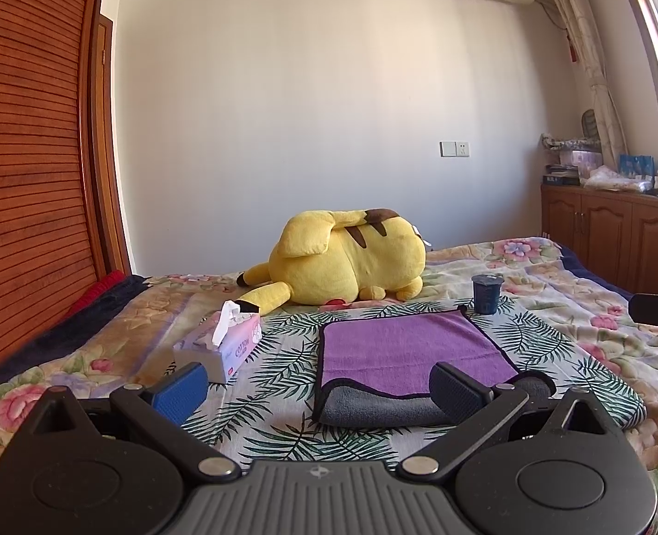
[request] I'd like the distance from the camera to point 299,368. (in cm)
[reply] Roughly 49.9 cm.
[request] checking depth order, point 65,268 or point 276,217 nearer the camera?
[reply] Point 65,268.
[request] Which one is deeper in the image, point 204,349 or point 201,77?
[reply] Point 201,77.
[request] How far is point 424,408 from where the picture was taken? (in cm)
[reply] Roughly 35.5 cm.
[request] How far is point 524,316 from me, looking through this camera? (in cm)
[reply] Roughly 60.3 cm.
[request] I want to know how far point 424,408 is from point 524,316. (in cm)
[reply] Roughly 38.1 cm.
